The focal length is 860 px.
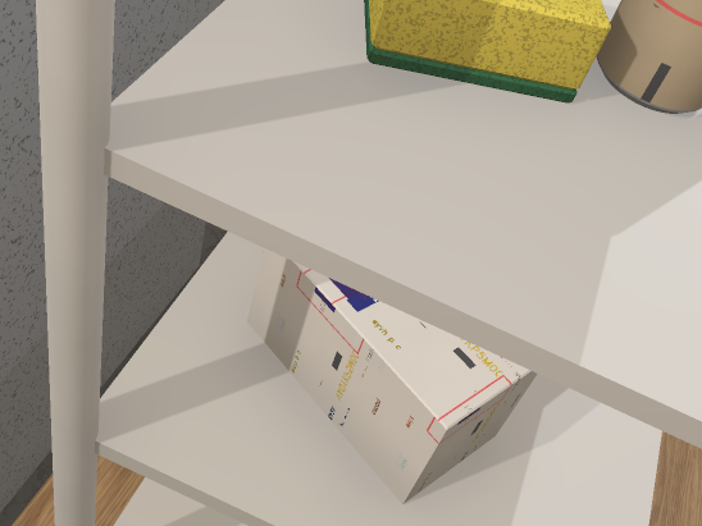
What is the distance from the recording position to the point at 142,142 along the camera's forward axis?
0.272m

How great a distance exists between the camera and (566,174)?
31.4 cm

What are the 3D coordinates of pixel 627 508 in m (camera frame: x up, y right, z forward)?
(-0.125, 0.140, 0.431)

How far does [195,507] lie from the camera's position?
1.855 feet

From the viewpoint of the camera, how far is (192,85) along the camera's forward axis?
0.974 feet

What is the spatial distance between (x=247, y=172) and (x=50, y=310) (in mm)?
100

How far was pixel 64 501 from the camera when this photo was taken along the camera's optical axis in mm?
421

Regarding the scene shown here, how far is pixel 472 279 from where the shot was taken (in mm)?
266

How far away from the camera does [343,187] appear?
28.0cm

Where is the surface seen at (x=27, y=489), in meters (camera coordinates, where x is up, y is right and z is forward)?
(-0.350, -0.498, 1.359)

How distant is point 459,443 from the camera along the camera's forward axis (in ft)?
1.285

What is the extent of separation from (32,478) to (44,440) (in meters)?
0.065

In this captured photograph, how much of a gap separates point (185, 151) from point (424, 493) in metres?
0.218

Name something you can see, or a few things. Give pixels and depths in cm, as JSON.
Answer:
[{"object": "box", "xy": [384, 374], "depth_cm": 37.5}, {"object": "sponge", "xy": [487, 18], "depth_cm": 31.6}]
